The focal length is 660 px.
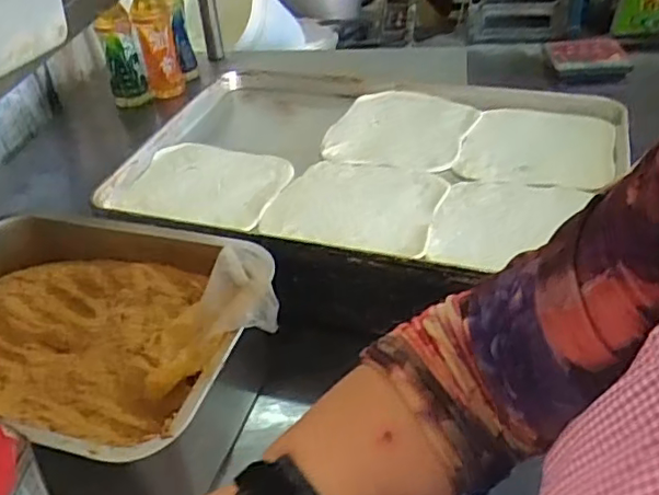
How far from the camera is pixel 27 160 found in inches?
47.38

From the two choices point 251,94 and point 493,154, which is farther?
point 251,94

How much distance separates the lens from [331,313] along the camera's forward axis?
2.483 feet

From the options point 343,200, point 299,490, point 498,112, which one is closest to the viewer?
point 299,490

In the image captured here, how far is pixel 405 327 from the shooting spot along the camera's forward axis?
15.49 inches

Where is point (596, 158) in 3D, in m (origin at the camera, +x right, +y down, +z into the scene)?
(0.337, -0.113, 0.833)

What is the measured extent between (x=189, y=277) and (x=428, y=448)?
1.326 ft

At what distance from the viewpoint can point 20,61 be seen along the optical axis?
698 mm

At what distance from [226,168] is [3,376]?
0.400m

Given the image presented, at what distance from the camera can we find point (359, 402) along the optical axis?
367mm

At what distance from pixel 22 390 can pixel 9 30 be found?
351mm

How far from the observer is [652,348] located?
0.865 feet

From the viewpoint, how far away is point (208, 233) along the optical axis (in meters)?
0.699

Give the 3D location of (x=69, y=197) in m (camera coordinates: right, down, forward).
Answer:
(-0.460, -0.088, 1.165)

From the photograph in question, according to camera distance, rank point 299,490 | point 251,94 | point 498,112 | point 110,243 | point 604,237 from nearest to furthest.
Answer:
1. point 604,237
2. point 299,490
3. point 110,243
4. point 498,112
5. point 251,94

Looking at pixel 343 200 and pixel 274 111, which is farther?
pixel 274 111

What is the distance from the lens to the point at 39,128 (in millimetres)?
1317

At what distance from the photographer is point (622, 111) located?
2.919ft

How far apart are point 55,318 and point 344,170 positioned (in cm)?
39.7

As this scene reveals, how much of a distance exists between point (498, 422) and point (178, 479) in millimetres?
407

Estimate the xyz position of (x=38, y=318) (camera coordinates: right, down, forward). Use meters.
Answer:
(-0.299, 0.073, 0.678)

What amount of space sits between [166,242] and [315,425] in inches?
14.88
